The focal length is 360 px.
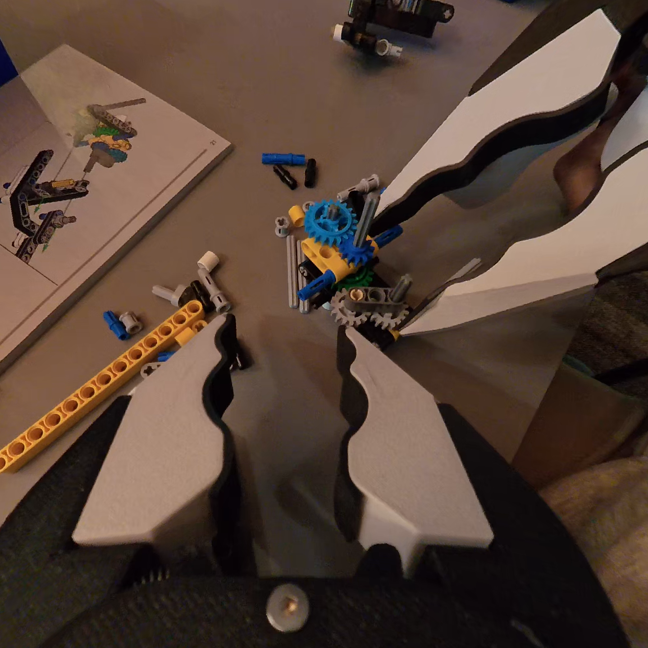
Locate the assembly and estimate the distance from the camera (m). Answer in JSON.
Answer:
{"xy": [339, 255], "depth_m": 0.152}

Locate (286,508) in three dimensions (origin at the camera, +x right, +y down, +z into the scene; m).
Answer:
(-0.016, 0.075, 0.139)

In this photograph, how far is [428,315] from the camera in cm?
14.6

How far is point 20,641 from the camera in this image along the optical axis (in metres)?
0.042

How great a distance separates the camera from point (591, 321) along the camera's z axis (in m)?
1.061

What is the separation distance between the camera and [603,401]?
0.239m

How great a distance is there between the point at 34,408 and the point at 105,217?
97 mm

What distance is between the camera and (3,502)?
12.4 cm

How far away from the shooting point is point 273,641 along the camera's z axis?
0.042 metres

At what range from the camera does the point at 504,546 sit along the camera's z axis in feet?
0.201

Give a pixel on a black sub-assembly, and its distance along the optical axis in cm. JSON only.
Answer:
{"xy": [390, 2], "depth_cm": 25.2}

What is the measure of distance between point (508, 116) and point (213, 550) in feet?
0.620

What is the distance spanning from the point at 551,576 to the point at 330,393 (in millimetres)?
110

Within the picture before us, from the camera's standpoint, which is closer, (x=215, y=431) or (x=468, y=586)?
(x=468, y=586)

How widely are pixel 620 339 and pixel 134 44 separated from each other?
4.051 feet

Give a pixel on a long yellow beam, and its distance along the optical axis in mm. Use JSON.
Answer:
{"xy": [96, 386], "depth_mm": 141}

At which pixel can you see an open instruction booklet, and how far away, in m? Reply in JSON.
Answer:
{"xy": [25, 208], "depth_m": 0.175}

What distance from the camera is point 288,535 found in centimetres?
13.5

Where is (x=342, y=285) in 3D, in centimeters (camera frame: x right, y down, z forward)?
(0.6, -1.5, 15.8)

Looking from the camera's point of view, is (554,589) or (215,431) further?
(215,431)
